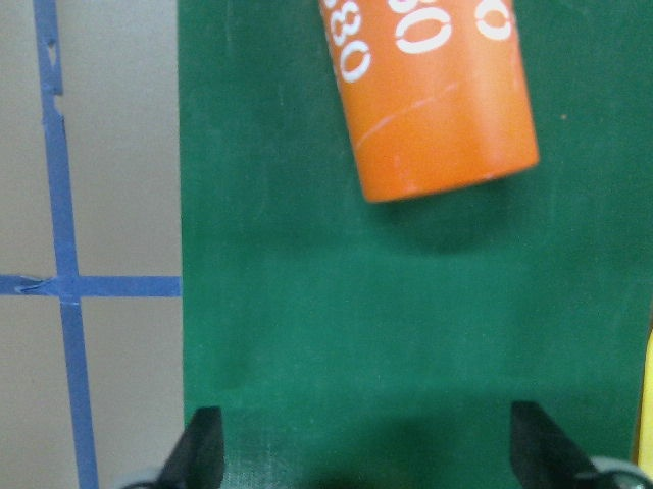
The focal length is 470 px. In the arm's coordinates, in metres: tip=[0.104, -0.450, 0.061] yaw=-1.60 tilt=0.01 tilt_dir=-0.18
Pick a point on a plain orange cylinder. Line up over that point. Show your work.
Plain orange cylinder: pixel (430, 70)
Spot straight below the gripper: (363, 415)
Error right in the picture: about 0.015 m
Error up in the picture: about 0.104 m
Picture right, in the arm's axes = (cos(yaw), sin(yaw)) = (cos(-1.60), sin(-1.60)) = (-0.029, -1.000)
Picture up, in the arm's axes = (-sin(yaw), cos(yaw)) = (1.000, -0.029)
Move = error right * picture right + error up * picture up = 0.015 * (-0.029, -1.000) + 0.104 * (1.000, -0.029) = (0.104, -0.018) m
New position = tip + move = (0.104, -0.450) + (0.104, -0.018) = (0.208, -0.468) m
Distance to move = sqrt(0.104^2 + (-0.018)^2) = 0.106 m
Lined up before moving (within 0.02 m)? 0.106 >= 0.02, so no
